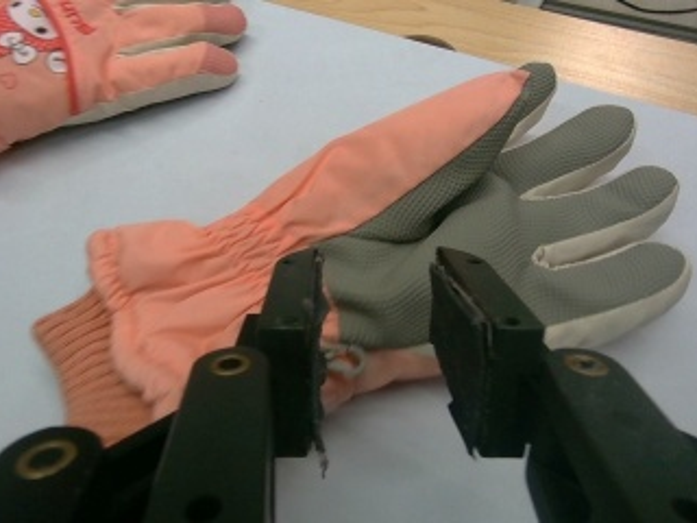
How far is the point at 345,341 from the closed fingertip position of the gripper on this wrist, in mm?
20

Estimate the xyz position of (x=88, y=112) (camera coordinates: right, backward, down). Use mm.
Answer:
(-125, -222, -71)

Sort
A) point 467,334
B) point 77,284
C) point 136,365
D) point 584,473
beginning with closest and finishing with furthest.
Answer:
point 584,473, point 467,334, point 136,365, point 77,284

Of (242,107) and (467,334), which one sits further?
(242,107)

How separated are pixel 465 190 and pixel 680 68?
21.4 cm

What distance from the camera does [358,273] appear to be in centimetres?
14.7

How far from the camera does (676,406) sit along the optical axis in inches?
6.39

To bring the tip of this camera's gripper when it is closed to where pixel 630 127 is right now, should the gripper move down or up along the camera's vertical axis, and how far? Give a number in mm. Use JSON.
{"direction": "up", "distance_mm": 57}

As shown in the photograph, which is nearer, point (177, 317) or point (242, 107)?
point (177, 317)

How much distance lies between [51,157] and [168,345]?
156 mm

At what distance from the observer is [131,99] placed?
226 mm

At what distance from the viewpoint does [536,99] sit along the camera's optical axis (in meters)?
0.171

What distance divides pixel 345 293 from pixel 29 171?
0.622 ft

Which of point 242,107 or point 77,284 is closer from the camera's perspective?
point 77,284

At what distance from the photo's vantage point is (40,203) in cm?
21.5

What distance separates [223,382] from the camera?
6.5 centimetres

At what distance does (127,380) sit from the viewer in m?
0.130

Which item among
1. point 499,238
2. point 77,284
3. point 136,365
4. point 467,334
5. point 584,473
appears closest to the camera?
point 584,473

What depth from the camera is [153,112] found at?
0.807 feet

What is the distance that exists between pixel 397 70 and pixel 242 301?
0.172m

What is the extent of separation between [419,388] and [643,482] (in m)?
0.117

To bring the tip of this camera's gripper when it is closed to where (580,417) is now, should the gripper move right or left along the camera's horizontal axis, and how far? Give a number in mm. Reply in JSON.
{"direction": "right", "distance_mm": 23}

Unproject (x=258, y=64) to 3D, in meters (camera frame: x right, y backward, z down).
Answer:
(-0.051, -0.265, -0.111)

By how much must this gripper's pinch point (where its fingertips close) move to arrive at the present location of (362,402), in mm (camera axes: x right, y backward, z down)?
(-1, -49, 42)

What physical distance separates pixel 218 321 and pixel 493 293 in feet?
0.285

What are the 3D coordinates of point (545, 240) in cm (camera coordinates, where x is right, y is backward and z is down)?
(6.8, -16.4, -0.7)

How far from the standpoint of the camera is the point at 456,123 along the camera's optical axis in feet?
0.535
